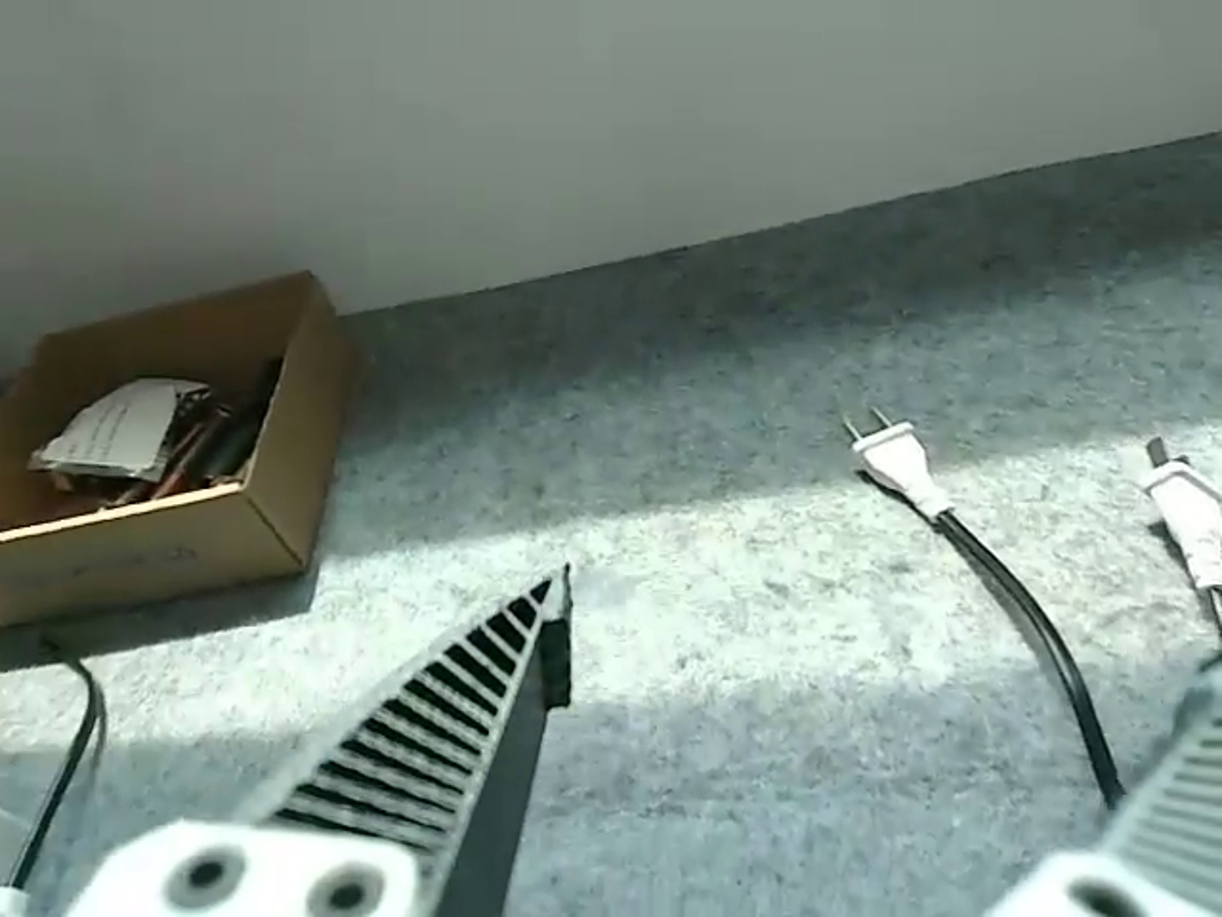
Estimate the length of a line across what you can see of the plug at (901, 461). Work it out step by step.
True size: about 2.1 cm
Endpoints: (871, 478), (925, 449)
Apparent size = sqrt((925 - 871)^2 + (478 - 449)^2) = 61 px
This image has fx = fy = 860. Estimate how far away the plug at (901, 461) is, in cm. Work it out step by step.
Distance = focal length * true size / apparent size = 860 * 2.1 / 61 = 29.6 cm
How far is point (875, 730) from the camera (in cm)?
24.7
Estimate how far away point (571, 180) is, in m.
0.424
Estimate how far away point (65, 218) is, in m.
0.435
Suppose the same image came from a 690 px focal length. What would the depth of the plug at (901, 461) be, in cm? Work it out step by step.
Distance = focal length * true size / apparent size = 690 * 2.1 / 61 = 23.8 cm
